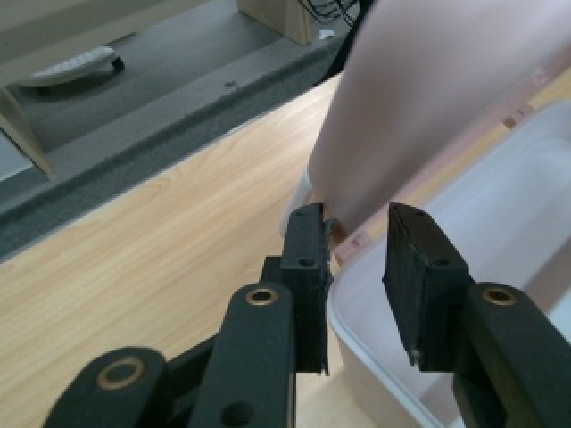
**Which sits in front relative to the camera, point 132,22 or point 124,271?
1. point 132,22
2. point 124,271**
2.

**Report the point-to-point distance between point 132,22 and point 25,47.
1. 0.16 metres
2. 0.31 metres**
2.

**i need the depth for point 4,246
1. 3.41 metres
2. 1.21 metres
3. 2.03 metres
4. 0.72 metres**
2.

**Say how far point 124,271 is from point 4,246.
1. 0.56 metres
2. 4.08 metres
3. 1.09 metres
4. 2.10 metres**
3.

